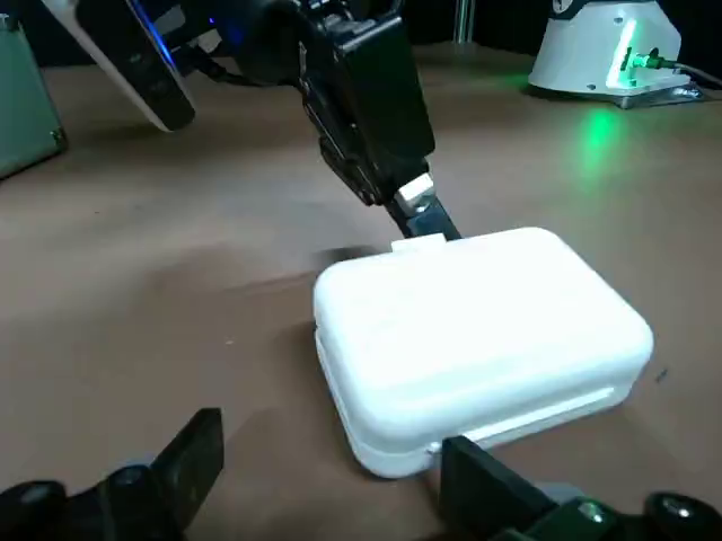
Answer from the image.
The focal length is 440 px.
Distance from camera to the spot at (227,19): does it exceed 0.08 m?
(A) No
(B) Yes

B

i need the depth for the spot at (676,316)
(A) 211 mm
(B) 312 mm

A

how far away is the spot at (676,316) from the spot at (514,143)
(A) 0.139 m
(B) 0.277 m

B

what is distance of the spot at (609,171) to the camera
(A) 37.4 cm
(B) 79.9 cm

A

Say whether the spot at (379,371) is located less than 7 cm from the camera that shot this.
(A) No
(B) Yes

A

